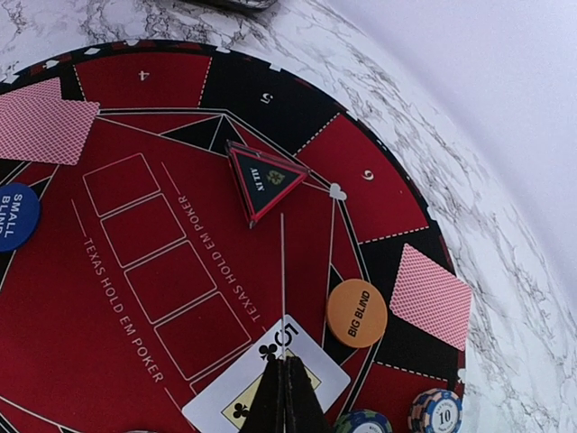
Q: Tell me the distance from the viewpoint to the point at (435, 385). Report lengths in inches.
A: 7.7 inches
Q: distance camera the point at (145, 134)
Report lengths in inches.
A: 8.4 inches
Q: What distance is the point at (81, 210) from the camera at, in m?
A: 0.171 metres
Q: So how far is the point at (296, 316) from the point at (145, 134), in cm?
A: 16.7 centimetres
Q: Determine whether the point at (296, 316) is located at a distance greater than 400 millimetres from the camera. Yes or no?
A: no
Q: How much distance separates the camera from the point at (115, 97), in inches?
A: 8.6 inches
